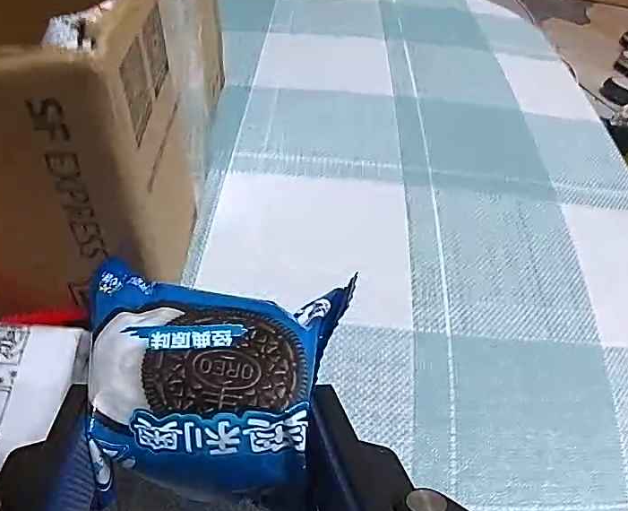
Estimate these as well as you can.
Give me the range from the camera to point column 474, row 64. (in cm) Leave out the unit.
31.1
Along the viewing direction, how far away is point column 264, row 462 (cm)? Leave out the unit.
9.4
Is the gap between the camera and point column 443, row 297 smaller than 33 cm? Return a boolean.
True
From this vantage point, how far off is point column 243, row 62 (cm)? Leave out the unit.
29.8
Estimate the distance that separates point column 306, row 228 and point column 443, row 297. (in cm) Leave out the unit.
5.7
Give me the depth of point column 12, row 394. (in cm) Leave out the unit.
12.3
